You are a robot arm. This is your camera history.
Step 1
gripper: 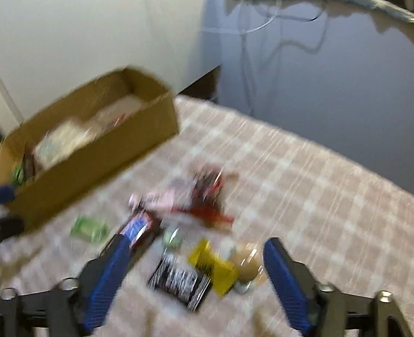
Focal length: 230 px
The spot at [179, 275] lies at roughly 174 millimetres from the camera.
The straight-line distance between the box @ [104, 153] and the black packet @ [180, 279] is 162 millimetres.
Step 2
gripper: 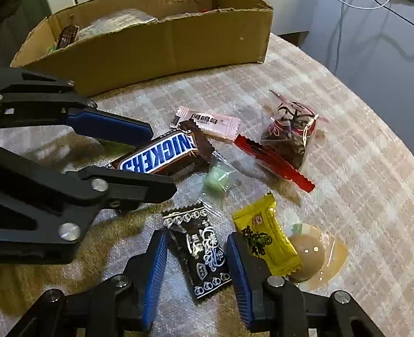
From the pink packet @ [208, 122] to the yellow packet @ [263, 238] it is 93 millimetres.
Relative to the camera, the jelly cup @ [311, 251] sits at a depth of 109 millimetres.
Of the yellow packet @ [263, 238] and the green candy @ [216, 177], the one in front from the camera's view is the yellow packet.
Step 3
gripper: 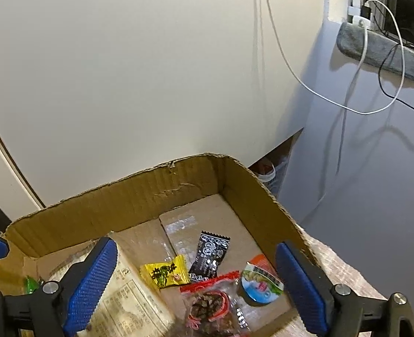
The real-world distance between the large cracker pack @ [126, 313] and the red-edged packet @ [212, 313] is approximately 61 millimetres.
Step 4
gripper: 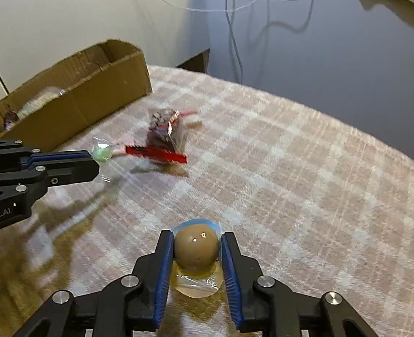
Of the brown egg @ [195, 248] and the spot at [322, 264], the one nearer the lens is the brown egg @ [195, 248].
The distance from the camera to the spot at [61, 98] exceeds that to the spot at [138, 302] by 144 millimetres.
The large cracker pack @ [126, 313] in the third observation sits 131 millimetres from the camera.
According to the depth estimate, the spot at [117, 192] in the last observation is 189 millimetres from the camera.
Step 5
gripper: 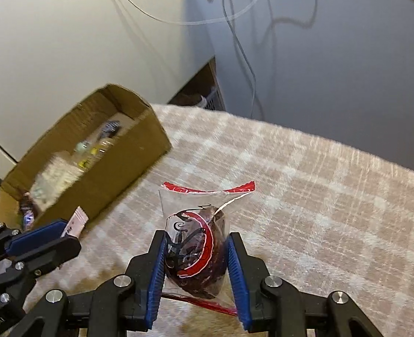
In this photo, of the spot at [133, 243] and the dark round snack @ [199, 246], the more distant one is the spot at [133, 243].
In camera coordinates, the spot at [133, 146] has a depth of 237 millimetres.
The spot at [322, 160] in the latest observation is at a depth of 211 millimetres.
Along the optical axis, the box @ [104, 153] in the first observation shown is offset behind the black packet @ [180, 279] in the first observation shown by 70 millimetres.
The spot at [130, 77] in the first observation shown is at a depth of 364 millimetres.
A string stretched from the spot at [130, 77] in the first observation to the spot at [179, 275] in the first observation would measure 334 millimetres.
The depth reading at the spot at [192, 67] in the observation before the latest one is 771 millimetres.
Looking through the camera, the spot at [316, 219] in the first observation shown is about 203 millimetres away.
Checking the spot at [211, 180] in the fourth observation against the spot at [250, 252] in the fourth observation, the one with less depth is the spot at [250, 252] in the fourth observation.
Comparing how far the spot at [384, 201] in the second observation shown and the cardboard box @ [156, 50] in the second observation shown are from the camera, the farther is the cardboard box @ [156, 50] in the second observation shown.
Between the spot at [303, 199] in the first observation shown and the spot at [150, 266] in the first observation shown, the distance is 165 millimetres.
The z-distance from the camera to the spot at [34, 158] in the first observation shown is 237 millimetres.
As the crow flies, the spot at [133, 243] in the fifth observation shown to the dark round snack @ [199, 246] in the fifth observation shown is 138 millimetres.
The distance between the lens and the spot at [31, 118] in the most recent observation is 306 millimetres.
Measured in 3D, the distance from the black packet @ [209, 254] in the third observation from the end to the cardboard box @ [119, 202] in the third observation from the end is 102 millimetres.
